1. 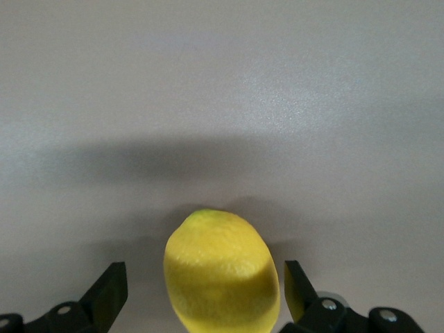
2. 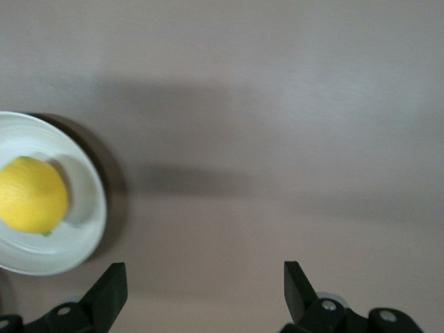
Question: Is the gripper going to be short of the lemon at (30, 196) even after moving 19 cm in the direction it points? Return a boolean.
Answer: false

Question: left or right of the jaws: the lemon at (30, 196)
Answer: For the lemon at (30, 196), it's left.

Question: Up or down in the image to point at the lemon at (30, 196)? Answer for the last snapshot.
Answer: It's up.

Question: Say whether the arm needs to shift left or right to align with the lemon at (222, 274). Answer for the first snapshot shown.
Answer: Hmm, right.

